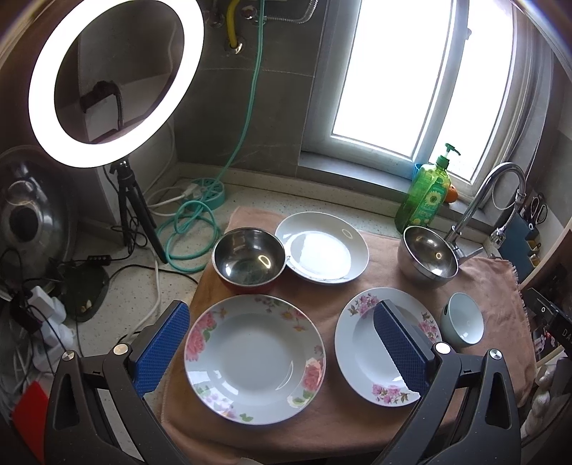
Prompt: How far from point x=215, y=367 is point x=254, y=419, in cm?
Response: They're about 8.7 centimetres apart.

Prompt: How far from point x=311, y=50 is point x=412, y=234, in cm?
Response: They're about 46.0 centimetres apart.

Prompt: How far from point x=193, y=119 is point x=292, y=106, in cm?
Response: They're about 26.6 centimetres apart.

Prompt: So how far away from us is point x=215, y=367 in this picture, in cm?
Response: About 24.1 centimetres.

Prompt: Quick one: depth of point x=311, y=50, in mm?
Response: Close to 347 millimetres.

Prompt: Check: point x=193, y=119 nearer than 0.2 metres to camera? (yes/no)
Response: No.

